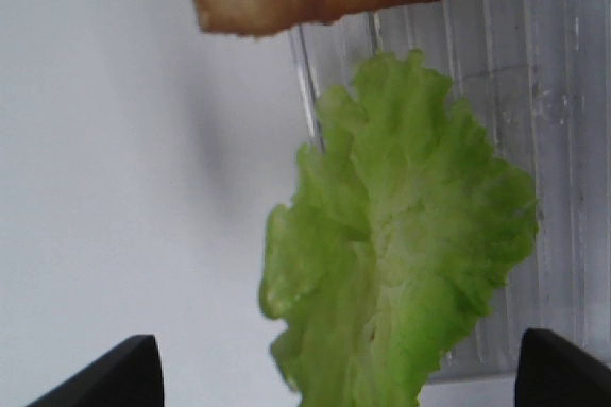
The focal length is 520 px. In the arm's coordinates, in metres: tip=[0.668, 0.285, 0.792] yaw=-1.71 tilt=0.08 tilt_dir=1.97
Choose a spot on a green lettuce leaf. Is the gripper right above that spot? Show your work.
Green lettuce leaf: pixel (405, 225)
Where the gripper would land: (337, 369)
Offset right in the picture ≈ 0.016 m
Offset up in the picture ≈ 0.019 m
Picture right, in the arm's axes = (cos(yaw), sin(yaw)) = (cos(-1.71), sin(-1.71)) = (-0.139, -0.990)
Picture up, in the arm's axes = (-sin(yaw), cos(yaw)) = (0.990, -0.139)
Move = offset right × picture right + offset up × picture up = 0.016 × (-0.139, -0.990) + 0.019 × (0.990, -0.139) = (0.017, -0.018) m
Goal = tip + move = (0.668, 0.285) + (0.017, -0.018) = (0.685, 0.267) m
Distance to move = √(0.017² + (-0.018)²) = 0.025 m
Lined up (within 0.02 m)? 0.025 ≥ 0.02, so no
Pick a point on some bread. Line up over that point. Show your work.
Bread: pixel (262, 23)
Where the gripper would land: (337, 369)
Offset right in the picture ≈ -0.013 m
Offset up in the picture ≈ 0.074 m
Picture right, in the arm's axes = (cos(yaw), sin(yaw)) = (cos(-1.71), sin(-1.71)) = (-0.139, -0.990)
Picture up, in the arm's axes = (-sin(yaw), cos(yaw)) = (0.990, -0.139)
Move = offset right × picture right + offset up × picture up = -0.013 × (-0.139, -0.990) + 0.074 × (0.990, -0.139) = (0.075, 0.003) m
Goal = tip + move = (0.668, 0.285) + (0.075, 0.003) = (0.743, 0.288) m
Distance to move = √(0.075² + 0.003²) = 0.075 m
Lined up before the move (within 0.02 m)? 0.075 ≥ 0.02, so no
